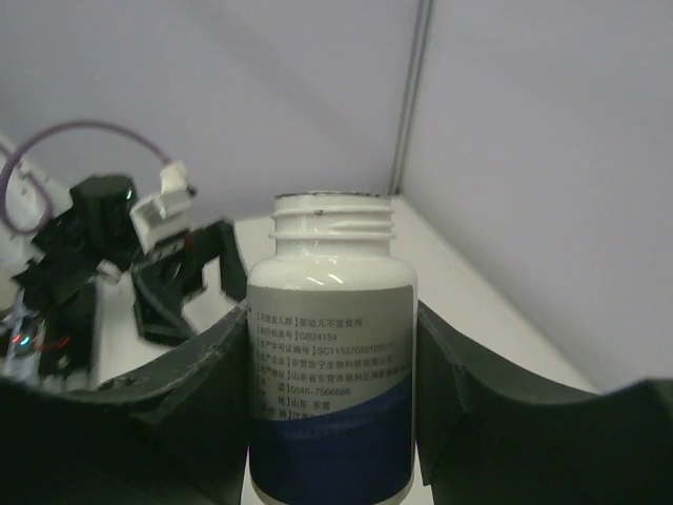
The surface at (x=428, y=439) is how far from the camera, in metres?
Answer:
0.109 m
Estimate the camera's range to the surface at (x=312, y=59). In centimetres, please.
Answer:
86.4 cm
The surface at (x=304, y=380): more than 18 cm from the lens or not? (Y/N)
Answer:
N
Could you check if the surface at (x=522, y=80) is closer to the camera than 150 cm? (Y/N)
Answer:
Y
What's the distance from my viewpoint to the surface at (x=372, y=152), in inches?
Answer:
41.7 in
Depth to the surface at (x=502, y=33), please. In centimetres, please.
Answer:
72.3 cm
